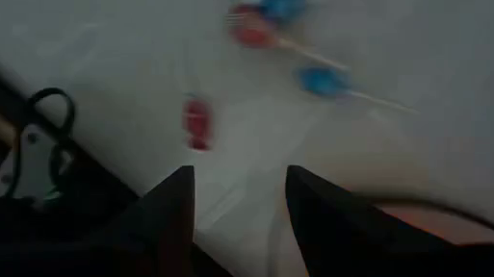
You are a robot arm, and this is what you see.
[request] Should the TCP slide left or right to align with the red wrapped candy? Tell me briefly.
[reply] left
[request] How far away along the pointing direction is the red wrapped candy from the gripper fingertips, in cm? Round it. Tell me briefly.
[reply] 16cm ahead.
